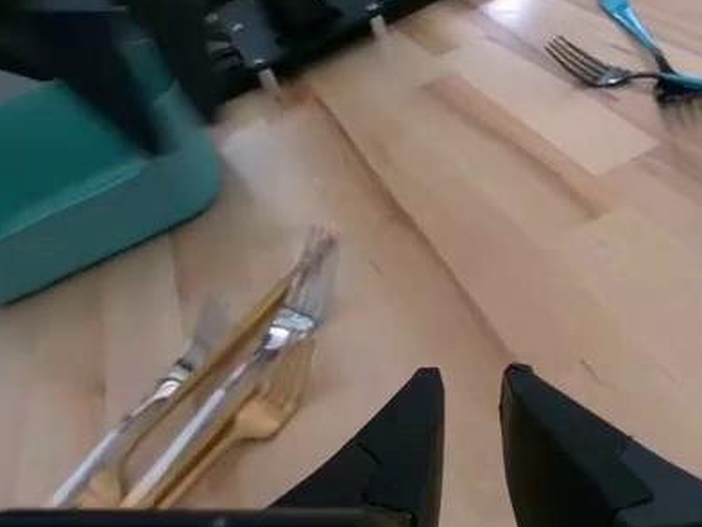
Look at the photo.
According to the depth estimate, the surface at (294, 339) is 11.3 in from the camera.
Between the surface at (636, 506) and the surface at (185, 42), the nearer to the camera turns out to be the surface at (636, 506).
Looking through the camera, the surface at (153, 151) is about 8.0 in away.
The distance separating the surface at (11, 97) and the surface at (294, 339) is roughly 12.7 in.
